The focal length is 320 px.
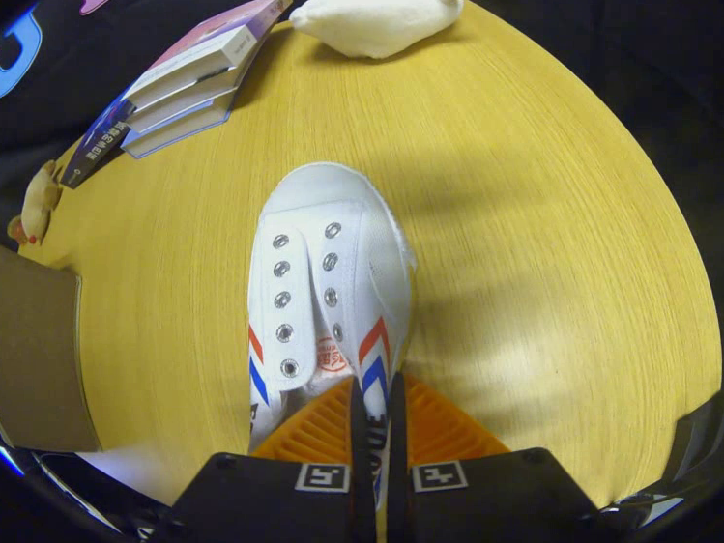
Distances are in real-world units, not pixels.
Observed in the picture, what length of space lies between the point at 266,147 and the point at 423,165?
15.2cm

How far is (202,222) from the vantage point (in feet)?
0.834

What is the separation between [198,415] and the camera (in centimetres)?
19.5

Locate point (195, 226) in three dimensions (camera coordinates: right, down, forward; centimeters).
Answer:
(-15.0, -4.4, 25.5)

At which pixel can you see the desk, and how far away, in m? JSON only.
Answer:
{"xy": [528, 214], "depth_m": 0.183}

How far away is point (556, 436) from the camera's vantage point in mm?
134

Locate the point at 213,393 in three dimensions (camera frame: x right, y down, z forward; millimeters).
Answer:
(-109, 103, 197)

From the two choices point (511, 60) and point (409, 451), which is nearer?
point (409, 451)

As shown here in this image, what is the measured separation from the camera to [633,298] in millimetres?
145

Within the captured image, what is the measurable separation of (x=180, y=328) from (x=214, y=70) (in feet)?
0.915

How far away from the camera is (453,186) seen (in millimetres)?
203

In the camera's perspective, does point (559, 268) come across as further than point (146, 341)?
No

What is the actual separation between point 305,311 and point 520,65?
34.1 centimetres

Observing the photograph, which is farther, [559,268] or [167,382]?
[167,382]

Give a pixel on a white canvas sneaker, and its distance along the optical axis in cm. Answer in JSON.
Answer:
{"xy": [330, 282], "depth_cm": 14.5}

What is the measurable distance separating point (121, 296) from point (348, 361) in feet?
0.889

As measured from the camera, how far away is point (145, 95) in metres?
0.239

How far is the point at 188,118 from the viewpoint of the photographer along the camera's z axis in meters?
0.285

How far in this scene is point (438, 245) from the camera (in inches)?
7.56
